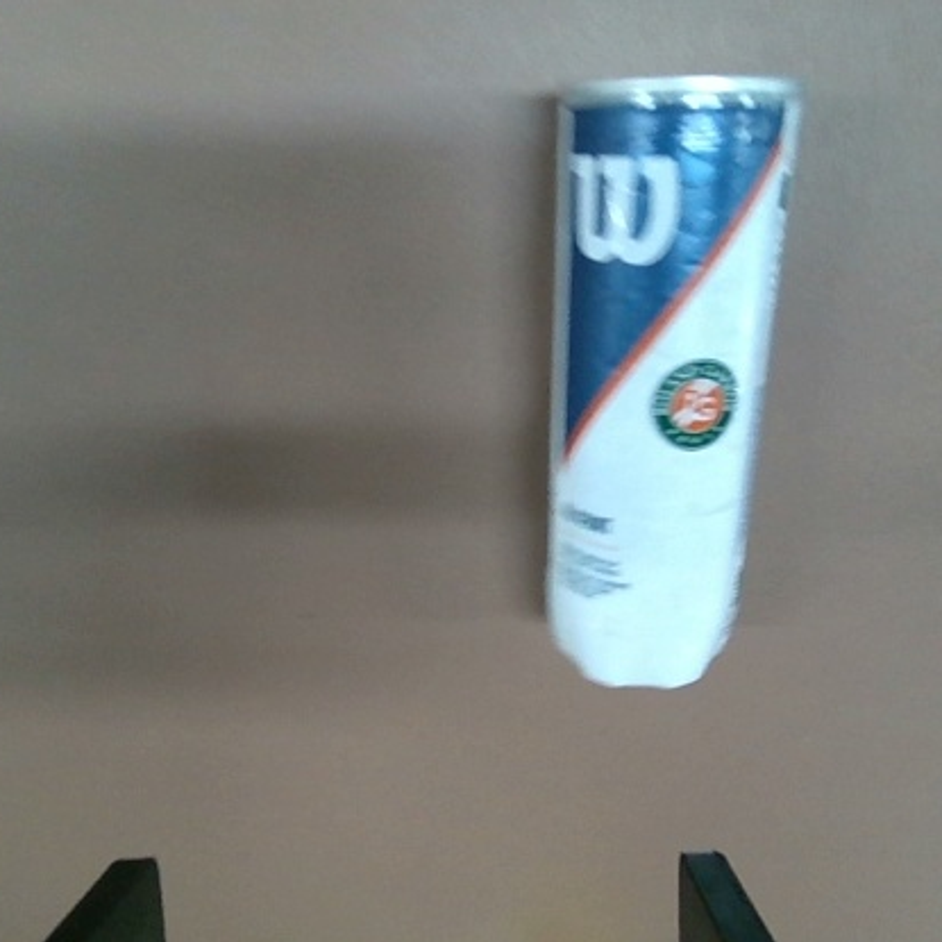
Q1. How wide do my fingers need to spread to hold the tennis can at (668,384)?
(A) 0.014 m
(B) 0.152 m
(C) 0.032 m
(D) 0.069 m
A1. D

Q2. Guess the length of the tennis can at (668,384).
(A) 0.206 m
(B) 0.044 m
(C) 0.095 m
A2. A

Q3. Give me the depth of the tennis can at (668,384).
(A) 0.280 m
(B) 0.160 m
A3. A

